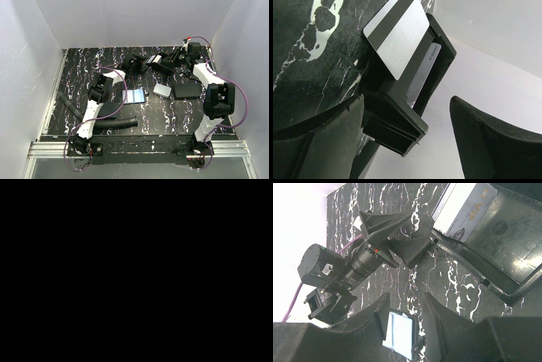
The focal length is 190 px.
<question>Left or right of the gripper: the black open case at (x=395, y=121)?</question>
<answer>left</answer>
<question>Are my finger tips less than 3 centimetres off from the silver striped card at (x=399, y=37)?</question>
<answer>no</answer>
